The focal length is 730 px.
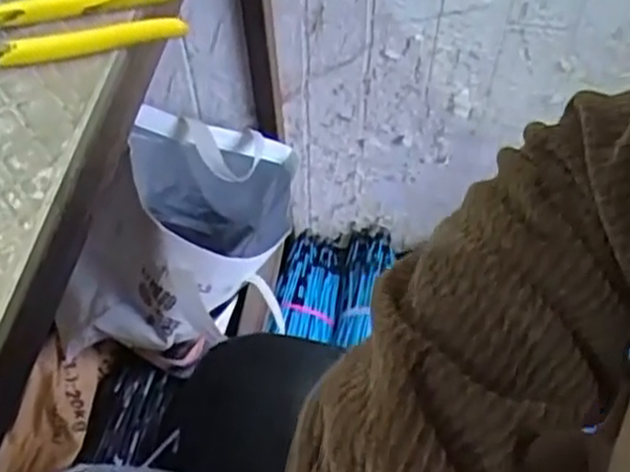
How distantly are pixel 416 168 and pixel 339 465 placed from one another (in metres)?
0.87

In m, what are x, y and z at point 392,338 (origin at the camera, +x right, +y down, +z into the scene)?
(0.027, 0.036, 0.256)

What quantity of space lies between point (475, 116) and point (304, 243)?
388 mm

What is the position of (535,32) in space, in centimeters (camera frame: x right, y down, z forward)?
(25.1, -23.2, 81.0)

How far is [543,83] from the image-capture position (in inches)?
34.00

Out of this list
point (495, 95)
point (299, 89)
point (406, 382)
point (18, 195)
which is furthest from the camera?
point (299, 89)

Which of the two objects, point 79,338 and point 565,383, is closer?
point 565,383

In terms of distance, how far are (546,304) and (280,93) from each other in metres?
0.81

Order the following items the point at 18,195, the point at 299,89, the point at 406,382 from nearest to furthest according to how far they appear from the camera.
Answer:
the point at 406,382
the point at 18,195
the point at 299,89

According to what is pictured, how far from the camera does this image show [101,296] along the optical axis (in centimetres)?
93.4

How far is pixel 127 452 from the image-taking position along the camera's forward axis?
104.1 cm

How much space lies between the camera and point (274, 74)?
3.320ft

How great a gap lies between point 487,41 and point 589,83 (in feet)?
0.46

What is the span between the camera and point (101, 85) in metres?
0.41

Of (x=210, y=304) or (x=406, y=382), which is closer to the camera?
(x=406, y=382)

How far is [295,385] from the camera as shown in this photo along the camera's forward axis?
0.57 m

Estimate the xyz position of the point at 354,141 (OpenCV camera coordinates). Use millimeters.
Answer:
(58, -139, 1075)

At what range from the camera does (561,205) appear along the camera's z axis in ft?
0.92

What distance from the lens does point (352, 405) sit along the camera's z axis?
0.816 ft

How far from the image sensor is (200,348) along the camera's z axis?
0.93 metres

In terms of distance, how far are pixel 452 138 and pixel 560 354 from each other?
764 mm

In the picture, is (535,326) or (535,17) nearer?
(535,326)

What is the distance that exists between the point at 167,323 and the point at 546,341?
66.1 centimetres
